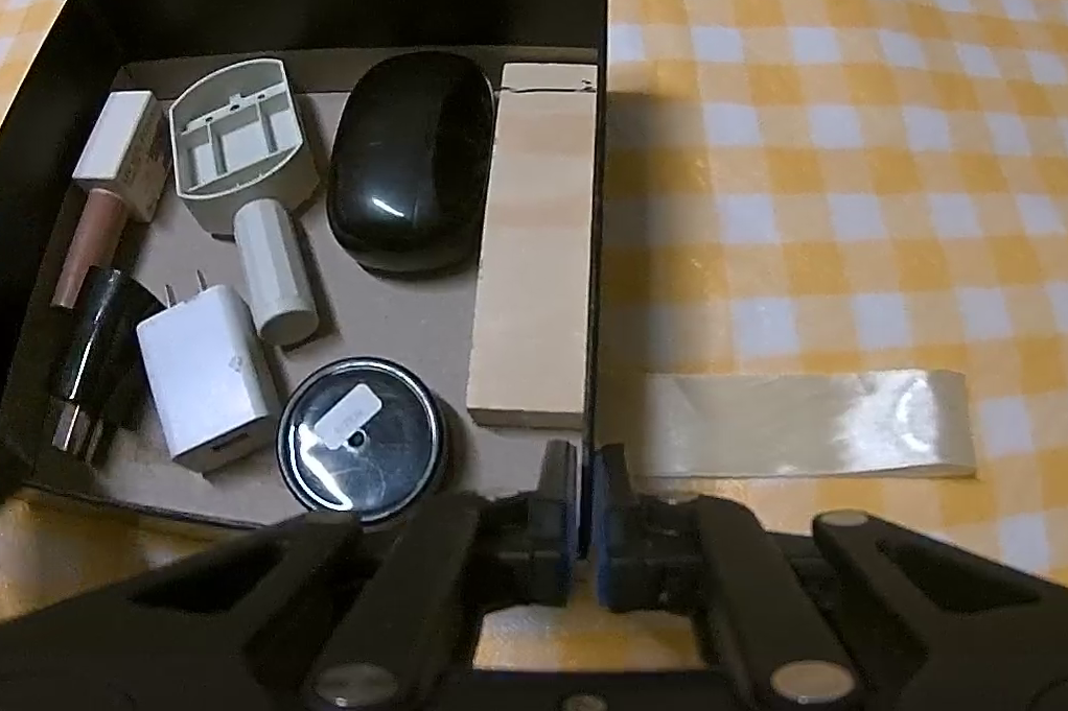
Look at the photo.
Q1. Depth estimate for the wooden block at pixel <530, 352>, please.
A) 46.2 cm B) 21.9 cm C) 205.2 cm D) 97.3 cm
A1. B) 21.9 cm

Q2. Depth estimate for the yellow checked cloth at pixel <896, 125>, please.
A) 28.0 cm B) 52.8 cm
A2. A) 28.0 cm

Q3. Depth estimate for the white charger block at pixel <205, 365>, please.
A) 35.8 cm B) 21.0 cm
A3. B) 21.0 cm

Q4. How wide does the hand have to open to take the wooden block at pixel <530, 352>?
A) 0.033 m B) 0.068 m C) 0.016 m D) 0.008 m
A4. A) 0.033 m

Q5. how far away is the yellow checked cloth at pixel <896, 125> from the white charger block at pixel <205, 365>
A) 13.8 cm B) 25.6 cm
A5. B) 25.6 cm

